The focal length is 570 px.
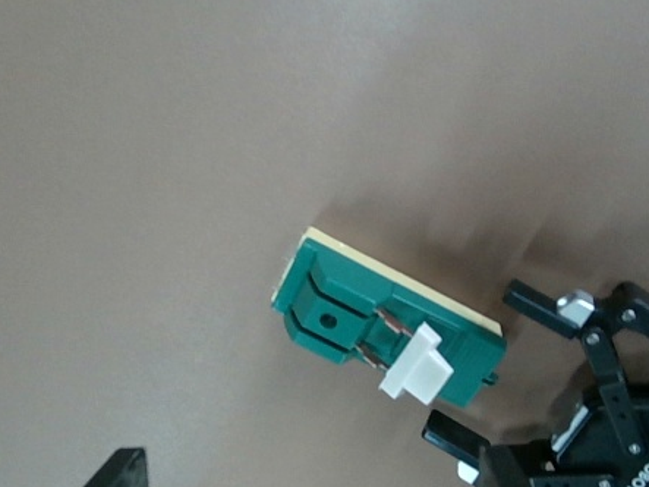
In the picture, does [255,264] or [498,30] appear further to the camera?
[255,264]

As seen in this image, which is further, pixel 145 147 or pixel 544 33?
pixel 145 147

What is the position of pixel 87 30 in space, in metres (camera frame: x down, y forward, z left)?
(-0.108, 0.295, 0.120)

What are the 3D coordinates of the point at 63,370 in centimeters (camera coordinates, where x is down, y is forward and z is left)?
(8.1, 36.7, 16.7)

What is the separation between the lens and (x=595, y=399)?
0.871ft

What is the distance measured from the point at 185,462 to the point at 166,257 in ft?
0.479

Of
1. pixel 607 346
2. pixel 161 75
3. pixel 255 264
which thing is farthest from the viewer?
pixel 255 264

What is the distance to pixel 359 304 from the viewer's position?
26.6 cm

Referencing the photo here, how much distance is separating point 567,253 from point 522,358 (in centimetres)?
6.6

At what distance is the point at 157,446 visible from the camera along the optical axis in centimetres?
37.6

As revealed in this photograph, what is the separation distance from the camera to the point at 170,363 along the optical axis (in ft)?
1.154

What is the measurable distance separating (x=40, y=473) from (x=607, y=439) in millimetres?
369

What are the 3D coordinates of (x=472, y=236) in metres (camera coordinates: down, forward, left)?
(-0.003, 0.294, -0.078)

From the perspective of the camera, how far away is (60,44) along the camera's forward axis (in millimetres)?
300

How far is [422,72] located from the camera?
0.273m

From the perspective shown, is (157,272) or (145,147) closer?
(145,147)

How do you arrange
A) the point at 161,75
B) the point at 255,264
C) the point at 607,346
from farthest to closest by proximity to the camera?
the point at 255,264 → the point at 161,75 → the point at 607,346

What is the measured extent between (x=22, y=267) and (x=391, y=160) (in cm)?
23.0

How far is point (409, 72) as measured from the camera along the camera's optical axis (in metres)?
0.274

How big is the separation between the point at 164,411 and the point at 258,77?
0.713 feet

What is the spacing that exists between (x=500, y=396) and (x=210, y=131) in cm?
21.9

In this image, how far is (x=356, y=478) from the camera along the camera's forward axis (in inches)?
14.08

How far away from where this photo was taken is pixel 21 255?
0.345 metres
